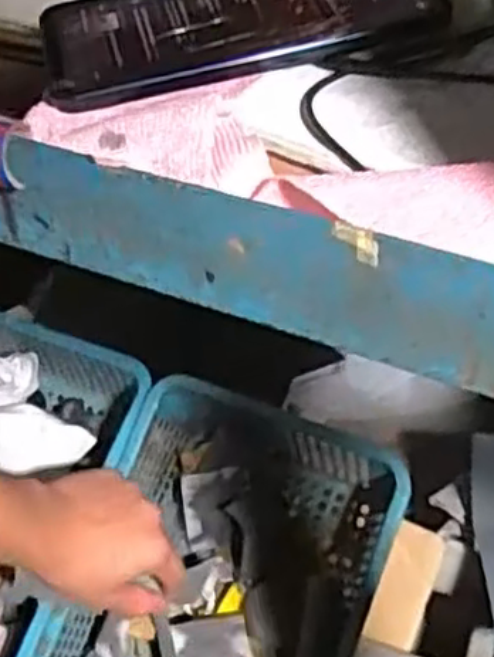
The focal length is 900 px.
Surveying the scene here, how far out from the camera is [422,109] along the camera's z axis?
1.107 ft

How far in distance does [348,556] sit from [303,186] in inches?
21.78

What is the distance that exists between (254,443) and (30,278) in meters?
0.468

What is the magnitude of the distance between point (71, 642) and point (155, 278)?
1.712 ft

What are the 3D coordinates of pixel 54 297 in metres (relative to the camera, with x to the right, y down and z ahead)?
(-0.246, -0.040, 1.143)

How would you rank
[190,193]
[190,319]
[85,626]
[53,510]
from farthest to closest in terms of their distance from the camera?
[190,319] > [85,626] > [53,510] > [190,193]

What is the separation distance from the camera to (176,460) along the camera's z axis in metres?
0.817

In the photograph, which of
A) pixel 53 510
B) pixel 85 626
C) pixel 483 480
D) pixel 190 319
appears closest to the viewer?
pixel 53 510

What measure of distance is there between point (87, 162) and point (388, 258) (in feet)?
0.323

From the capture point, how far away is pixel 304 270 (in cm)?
27.2

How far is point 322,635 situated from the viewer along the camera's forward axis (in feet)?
2.471

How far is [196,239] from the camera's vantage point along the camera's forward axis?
0.281 metres

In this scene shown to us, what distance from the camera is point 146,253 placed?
292mm

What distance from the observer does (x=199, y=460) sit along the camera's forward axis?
0.815m

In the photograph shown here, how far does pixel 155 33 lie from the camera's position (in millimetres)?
362

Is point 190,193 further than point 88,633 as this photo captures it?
No

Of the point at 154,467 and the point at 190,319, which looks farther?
the point at 190,319

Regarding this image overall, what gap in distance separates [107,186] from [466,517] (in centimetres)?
65.0

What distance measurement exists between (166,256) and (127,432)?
491 mm

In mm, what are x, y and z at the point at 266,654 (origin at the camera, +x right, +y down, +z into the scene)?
(14, 255, 745)

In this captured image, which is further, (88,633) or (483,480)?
(483,480)

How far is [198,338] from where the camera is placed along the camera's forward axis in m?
1.136

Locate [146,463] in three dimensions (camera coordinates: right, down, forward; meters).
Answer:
(-0.086, 0.113, 0.781)
